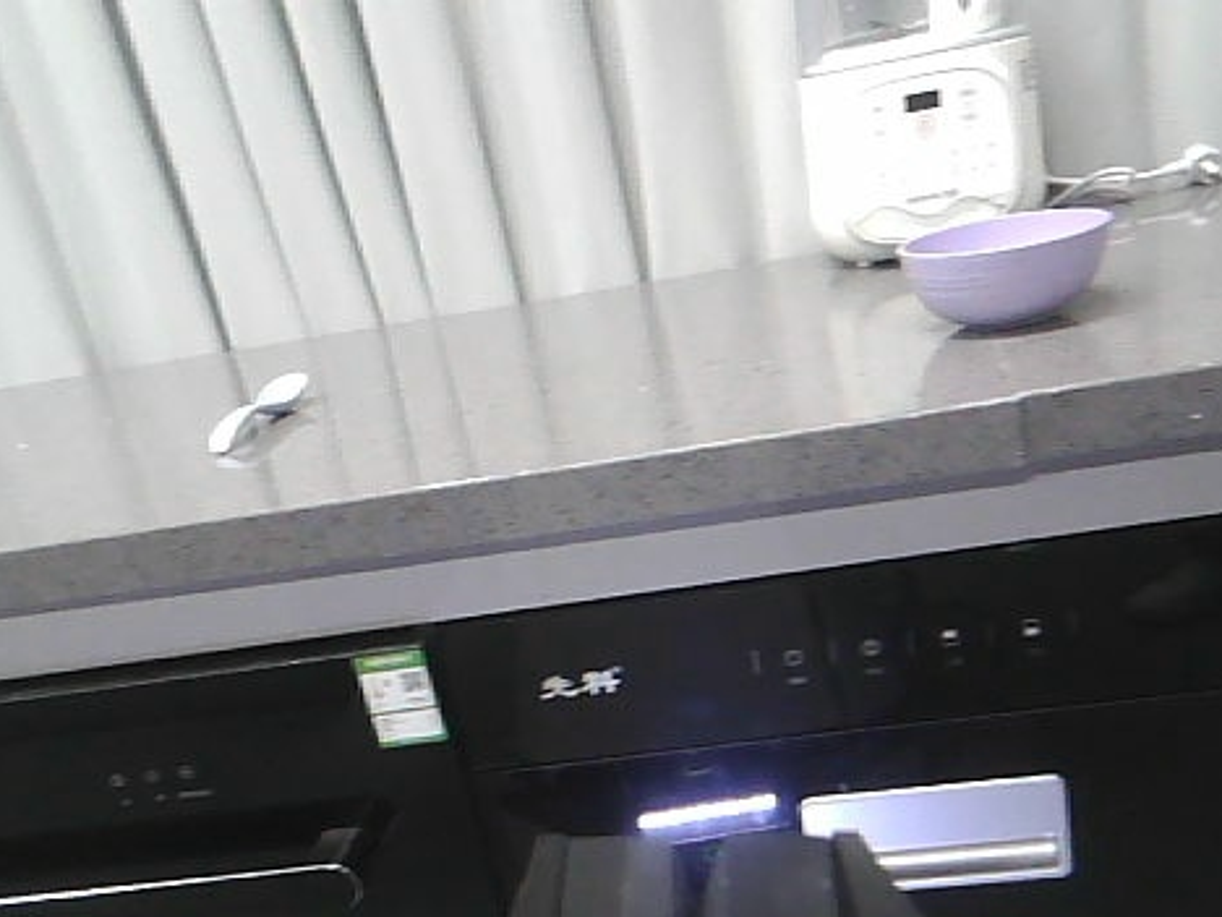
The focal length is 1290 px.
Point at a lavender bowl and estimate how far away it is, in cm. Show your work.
Position in the image: (1001, 273)
Edge pixels: (914, 290), (1103, 252)
Size in pixels = sqrt((1103 - 914)**2 + (290 - 252)**2) = 193 px
Physical size ~ 11.7 cm
Depth = focal length * physical size / size in pixels = 1290 * 11.7 / 193 = 78.2 cm
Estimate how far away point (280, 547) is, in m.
0.78
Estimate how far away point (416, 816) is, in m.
0.85
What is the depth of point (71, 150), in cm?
136.0
